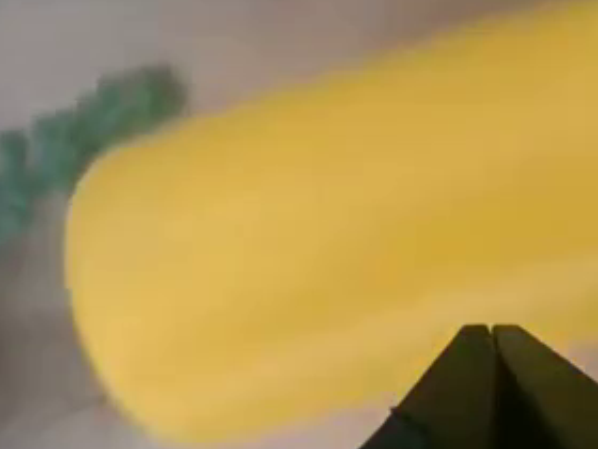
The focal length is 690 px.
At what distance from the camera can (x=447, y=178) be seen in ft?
0.40

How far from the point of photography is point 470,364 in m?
0.09

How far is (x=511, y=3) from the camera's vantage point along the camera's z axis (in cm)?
17.1

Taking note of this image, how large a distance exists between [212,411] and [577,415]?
88mm

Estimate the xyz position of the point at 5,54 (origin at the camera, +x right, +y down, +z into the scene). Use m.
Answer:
(-0.075, -0.044, 0.198)

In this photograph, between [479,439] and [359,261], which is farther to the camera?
[359,261]

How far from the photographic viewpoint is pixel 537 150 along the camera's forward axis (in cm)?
11.8

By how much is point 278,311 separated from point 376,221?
0.03 m

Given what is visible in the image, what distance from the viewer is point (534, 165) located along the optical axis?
0.12 metres

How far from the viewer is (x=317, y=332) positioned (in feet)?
0.43

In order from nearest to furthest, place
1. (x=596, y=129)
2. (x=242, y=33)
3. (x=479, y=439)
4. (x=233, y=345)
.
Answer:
(x=479, y=439)
(x=596, y=129)
(x=233, y=345)
(x=242, y=33)

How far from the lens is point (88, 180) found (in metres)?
0.15

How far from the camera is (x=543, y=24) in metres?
0.12

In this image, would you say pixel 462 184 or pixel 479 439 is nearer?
pixel 479 439

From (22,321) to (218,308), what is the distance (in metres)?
0.11

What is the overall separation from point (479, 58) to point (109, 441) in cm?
16.9

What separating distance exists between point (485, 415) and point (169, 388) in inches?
3.23

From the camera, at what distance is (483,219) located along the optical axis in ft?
0.40

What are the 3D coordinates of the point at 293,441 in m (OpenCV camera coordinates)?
(-0.001, 0.068, 0.219)

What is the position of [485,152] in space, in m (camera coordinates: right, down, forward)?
(0.033, -0.013, 0.120)

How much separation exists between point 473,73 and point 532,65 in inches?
0.44

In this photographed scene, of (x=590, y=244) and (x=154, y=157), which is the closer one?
(x=590, y=244)

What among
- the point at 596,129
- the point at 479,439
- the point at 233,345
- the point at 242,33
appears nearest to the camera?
the point at 479,439
